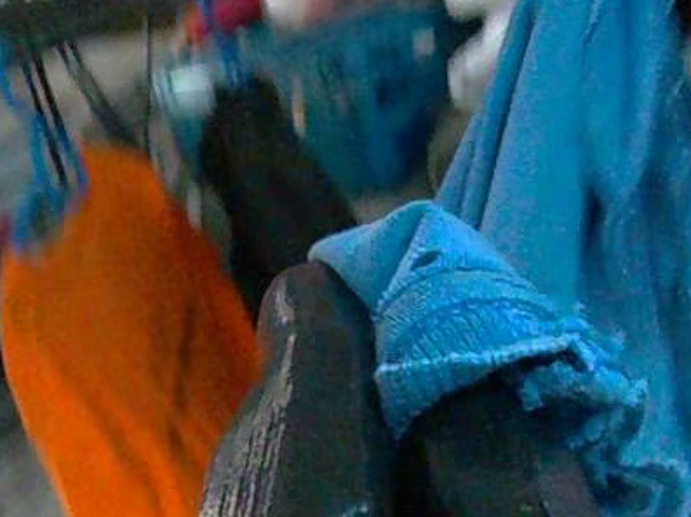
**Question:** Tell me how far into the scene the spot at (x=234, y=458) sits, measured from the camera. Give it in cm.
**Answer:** approx. 6.2cm

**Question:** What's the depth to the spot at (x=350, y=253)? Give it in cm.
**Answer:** approx. 8.2cm

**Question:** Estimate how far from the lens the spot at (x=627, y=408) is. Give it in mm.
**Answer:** approx. 73mm

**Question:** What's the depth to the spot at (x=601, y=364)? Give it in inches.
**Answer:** approx. 2.7in

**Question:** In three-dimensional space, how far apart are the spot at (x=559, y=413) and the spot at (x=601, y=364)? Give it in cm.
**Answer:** approx. 0.6cm

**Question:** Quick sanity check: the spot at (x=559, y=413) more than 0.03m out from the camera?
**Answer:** yes

